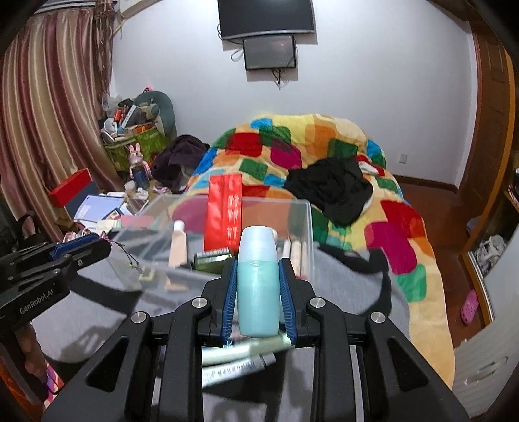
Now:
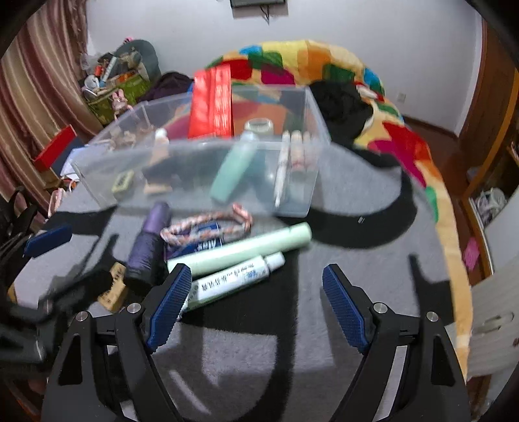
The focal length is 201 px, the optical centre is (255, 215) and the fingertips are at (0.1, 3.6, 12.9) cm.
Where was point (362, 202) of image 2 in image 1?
[344, 307]
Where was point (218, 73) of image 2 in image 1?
[230, 181]
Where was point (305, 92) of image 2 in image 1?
[305, 204]
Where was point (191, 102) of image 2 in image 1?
[207, 204]
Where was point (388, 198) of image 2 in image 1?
[368, 302]
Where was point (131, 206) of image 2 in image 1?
[155, 295]
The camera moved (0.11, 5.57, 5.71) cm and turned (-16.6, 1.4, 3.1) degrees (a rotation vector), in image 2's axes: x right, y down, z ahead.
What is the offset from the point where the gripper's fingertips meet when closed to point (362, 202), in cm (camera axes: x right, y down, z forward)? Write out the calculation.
Match in image 1: (344, 307)
Lens distortion: too large to triangulate
Estimated depth ≈ 17.6 cm
Right of the camera ≈ 10.5 cm
Down from the camera ≈ -1.3 cm
Offset = (right, down, depth) − fingertips = (10.5, -1.3, 17.6) − (0.1, 3.6, 12.9) = (10.4, -4.9, 4.7) cm
Would closing now pinch that exact spot? no
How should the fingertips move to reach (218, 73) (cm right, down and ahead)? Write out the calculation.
Match in image 1: (230, 181)
Lens distortion: too large to triangulate
Estimated depth ≈ 22.1 cm
Right of the camera ≈ -5.1 cm
Down from the camera ≈ -19.3 cm
Offset = (right, down, depth) − fingertips = (-5.1, -19.3, 22.1) − (0.1, 3.6, 12.9) = (-5.2, -22.9, 9.2) cm
Would closing now pinch that exact spot? no
